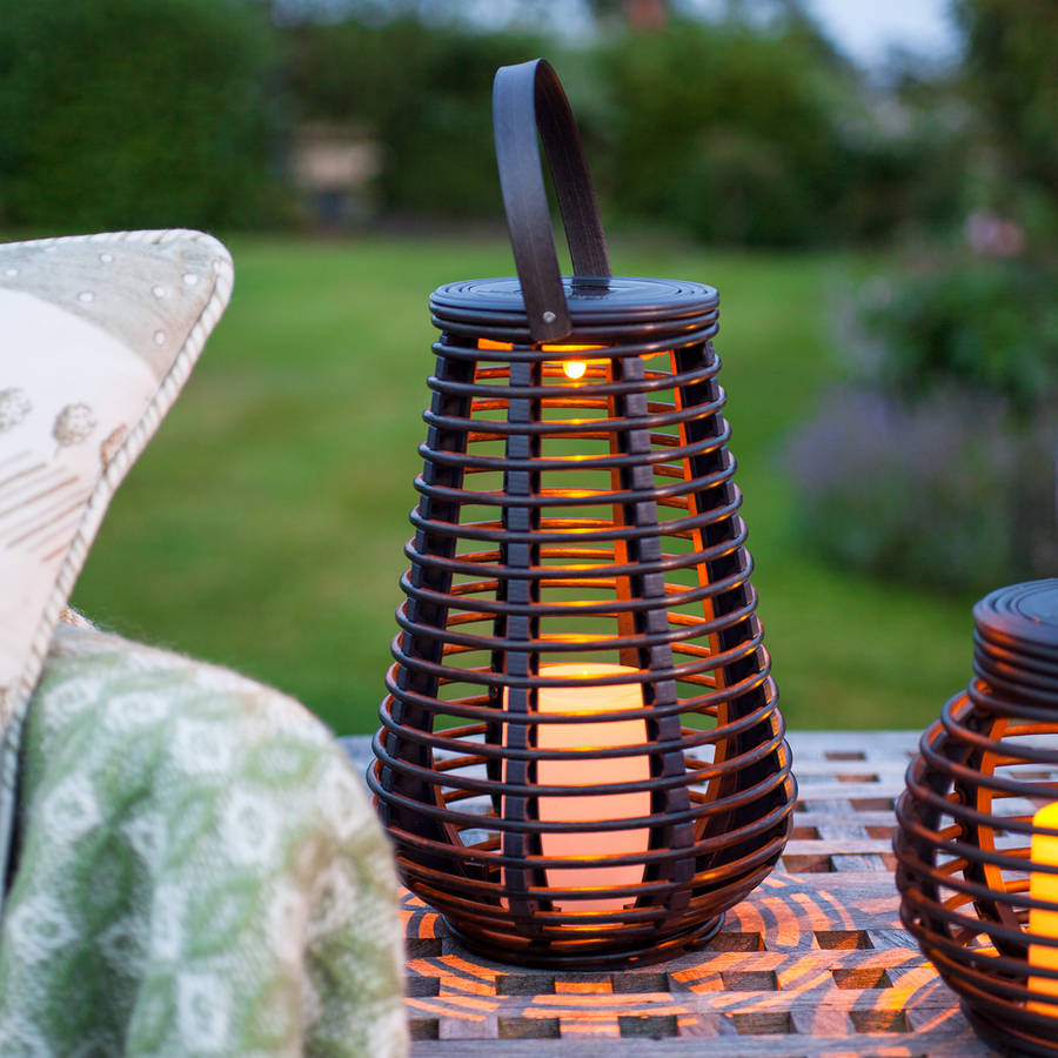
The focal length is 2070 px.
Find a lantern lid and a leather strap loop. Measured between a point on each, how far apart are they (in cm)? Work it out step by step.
Lantern lid: at (581, 301), depth ≈ 119.3 cm
Leather strap loop: at (528, 193), depth ≈ 116.1 cm
Offset across the image ≈ 6.5 cm
Depth offset = 119.3 - 116.1 = 3.2 cm
Straight-line distance = sqrt(offset across the image^2 + depth offset^2) = sqrt(6.5^2 + 3.2^2) = 7.2 cm
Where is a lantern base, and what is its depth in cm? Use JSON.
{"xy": [601, 957], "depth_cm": 123.7}
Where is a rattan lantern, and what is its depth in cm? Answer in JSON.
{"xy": [581, 603], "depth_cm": 119.2}
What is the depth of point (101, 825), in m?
1.02
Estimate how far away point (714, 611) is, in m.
1.24
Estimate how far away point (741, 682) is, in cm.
123.6
